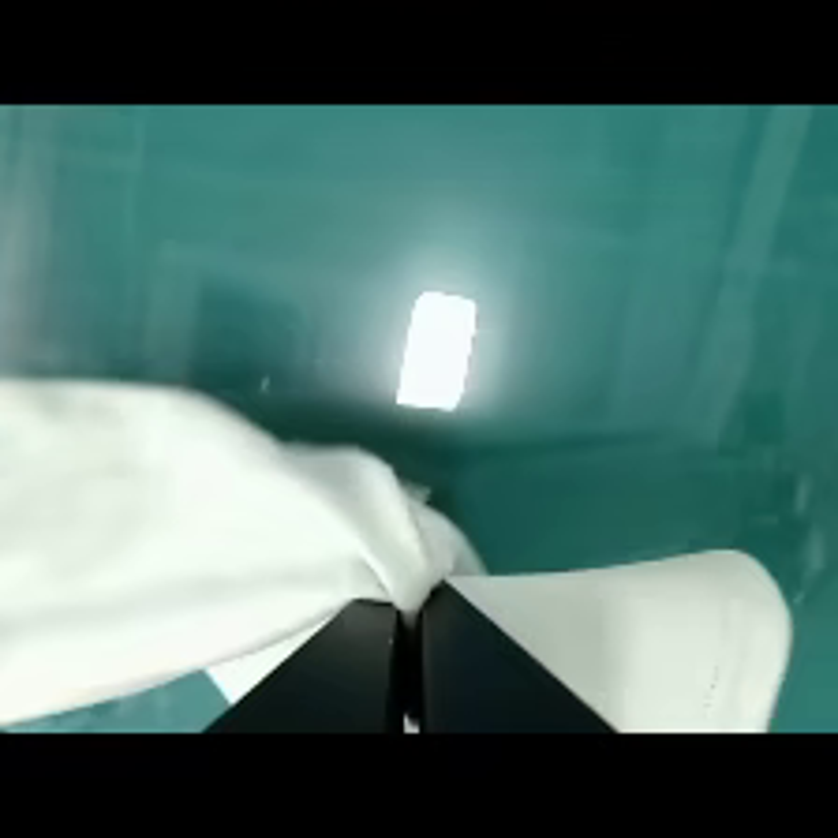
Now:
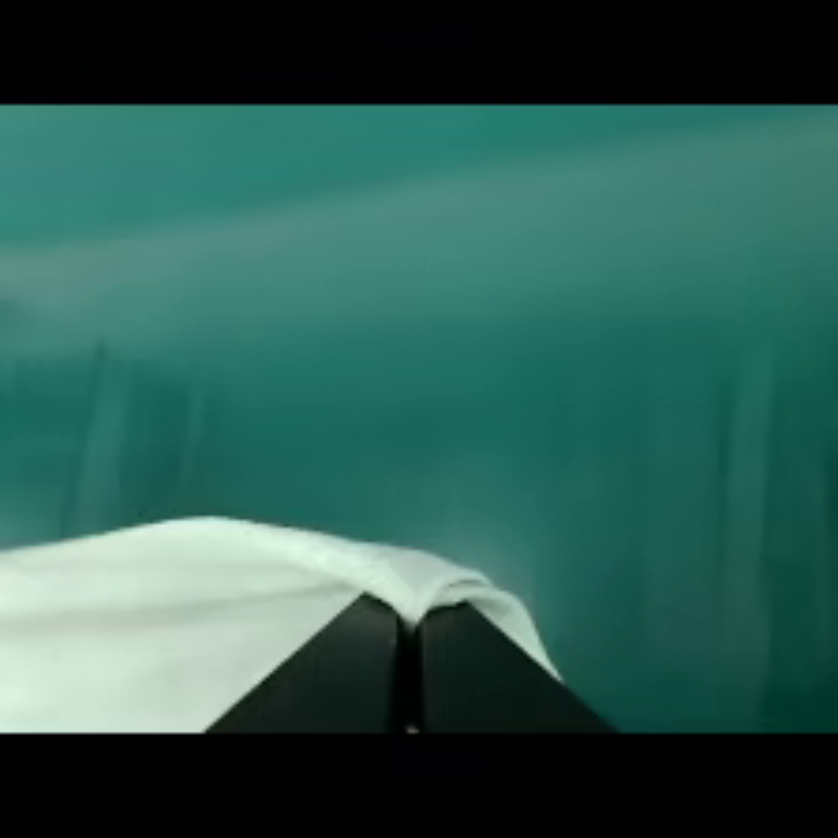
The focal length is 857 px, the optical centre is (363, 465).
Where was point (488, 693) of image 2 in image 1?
on the gripper
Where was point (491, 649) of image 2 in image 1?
on the gripper
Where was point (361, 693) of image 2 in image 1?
on the gripper
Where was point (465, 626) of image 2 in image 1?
on the gripper
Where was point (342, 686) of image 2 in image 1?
on the gripper
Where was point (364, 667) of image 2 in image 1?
on the gripper
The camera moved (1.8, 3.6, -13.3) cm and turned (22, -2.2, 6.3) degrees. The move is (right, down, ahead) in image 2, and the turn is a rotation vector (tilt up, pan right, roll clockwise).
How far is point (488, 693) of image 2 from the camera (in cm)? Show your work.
In image 1: it moves with the camera, so can't triangulate
Depth: about 11.4 cm
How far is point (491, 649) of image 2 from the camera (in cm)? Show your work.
In image 1: it moves with the camera, so can't triangulate
Depth: about 12.8 cm
